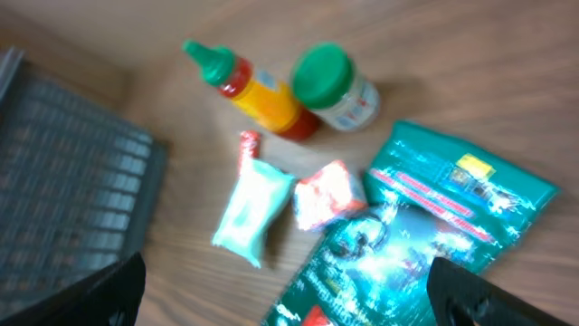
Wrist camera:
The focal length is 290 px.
The vertical direction in the picture that takes the packet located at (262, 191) to the bottle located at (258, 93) is up.
With respect to the bottle, the fingertips show up on the right side of the frame.
Horizontal side of the packet where the fingertips appear: right
